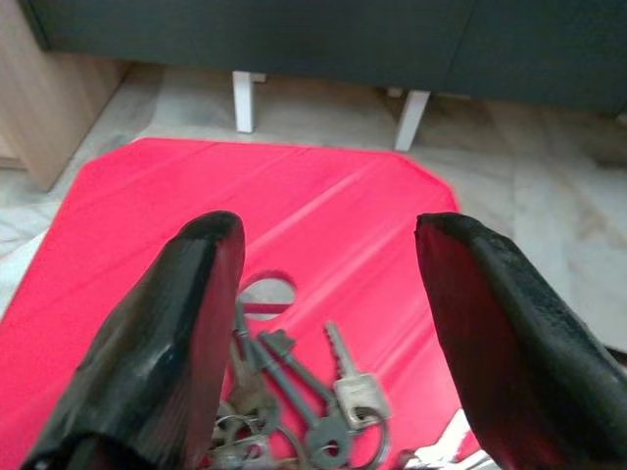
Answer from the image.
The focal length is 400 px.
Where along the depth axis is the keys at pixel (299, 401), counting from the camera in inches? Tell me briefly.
The camera sees the keys at pixel (299, 401) at a depth of 6.7 inches.
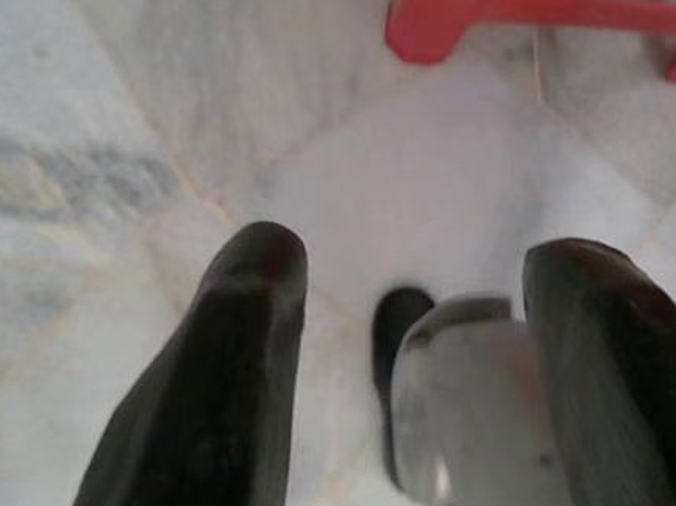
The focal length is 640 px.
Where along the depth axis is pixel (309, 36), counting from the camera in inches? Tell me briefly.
The camera sees pixel (309, 36) at a depth of 24.8 inches.
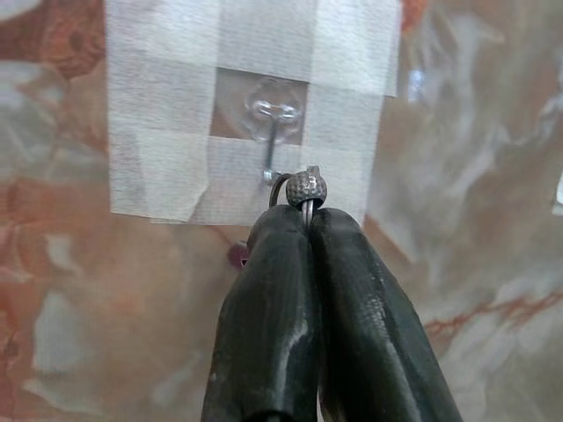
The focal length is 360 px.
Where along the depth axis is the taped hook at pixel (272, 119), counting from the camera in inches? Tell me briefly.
The camera sees the taped hook at pixel (272, 119) at a depth of 5.4 inches.
